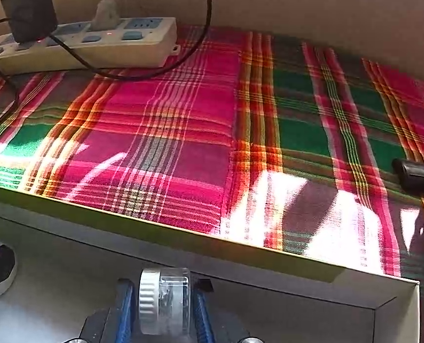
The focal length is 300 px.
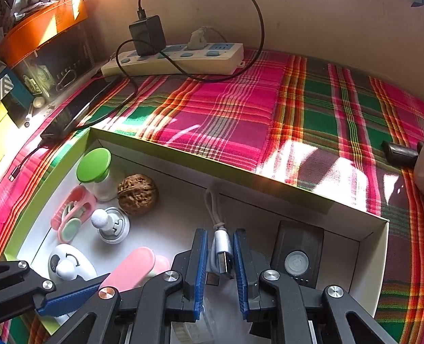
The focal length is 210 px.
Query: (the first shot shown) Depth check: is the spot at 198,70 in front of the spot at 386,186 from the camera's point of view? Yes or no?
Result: no
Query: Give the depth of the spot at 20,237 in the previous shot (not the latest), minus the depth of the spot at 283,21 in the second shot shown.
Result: -5.1 inches
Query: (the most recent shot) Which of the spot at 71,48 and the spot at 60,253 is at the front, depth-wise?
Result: the spot at 60,253
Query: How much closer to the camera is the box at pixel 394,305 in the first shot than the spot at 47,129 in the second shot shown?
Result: 5.3 inches
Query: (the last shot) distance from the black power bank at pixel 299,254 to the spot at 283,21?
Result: approx. 13.7 inches
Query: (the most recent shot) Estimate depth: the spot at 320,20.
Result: approx. 9.3 inches
